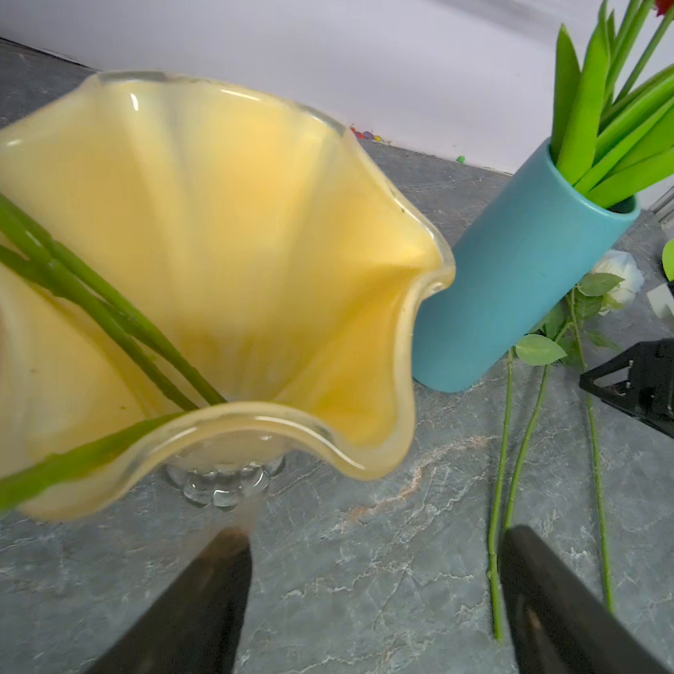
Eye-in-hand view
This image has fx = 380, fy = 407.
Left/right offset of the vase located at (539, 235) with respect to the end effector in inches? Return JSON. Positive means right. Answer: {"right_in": 4.1}
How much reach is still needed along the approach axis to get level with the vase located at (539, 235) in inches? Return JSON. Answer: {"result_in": 6.8}
